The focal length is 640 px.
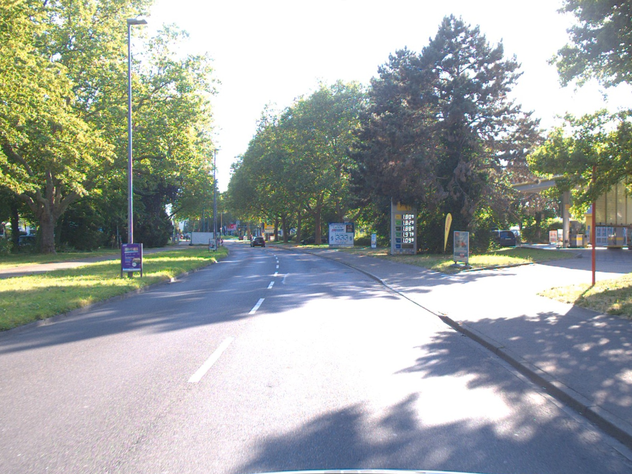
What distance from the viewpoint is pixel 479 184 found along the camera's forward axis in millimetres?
37366

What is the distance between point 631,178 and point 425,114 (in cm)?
2109

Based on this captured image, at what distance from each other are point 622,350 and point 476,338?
2405mm

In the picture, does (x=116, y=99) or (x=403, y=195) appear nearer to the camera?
(x=403, y=195)

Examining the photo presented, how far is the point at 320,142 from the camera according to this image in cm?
7845

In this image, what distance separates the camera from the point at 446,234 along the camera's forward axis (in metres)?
34.4

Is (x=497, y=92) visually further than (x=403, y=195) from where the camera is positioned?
No

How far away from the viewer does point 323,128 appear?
72.9 metres

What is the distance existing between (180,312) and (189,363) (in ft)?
18.3

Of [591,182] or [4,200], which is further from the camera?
[4,200]

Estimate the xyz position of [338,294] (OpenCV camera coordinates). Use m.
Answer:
(0.60, 1.45, 16.95)

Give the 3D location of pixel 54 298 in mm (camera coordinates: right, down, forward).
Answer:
(-5776, 1298, 14372)

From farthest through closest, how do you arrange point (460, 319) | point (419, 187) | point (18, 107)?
point (419, 187) → point (18, 107) → point (460, 319)

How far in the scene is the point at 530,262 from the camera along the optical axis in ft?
101

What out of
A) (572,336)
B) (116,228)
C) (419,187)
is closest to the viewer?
(572,336)

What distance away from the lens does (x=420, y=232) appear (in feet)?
145

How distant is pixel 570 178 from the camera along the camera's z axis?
1714 centimetres

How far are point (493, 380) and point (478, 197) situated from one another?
31099mm

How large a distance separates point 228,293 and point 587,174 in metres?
9.95

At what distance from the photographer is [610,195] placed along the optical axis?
1819cm

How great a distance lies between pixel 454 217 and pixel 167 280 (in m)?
20.4

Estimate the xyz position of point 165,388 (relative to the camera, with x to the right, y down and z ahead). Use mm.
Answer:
(-1491, 1436, 6412)

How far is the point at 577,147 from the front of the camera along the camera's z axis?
53.4 ft
